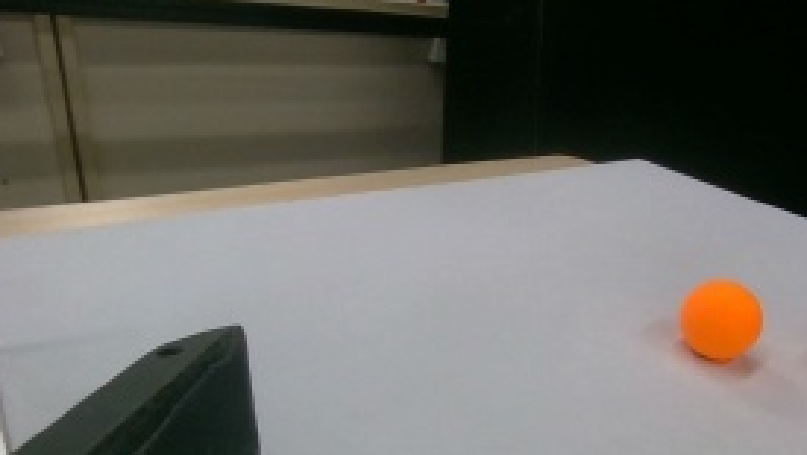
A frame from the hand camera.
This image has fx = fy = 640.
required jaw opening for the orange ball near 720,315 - 4 centimeters.
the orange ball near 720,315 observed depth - 31 centimeters.
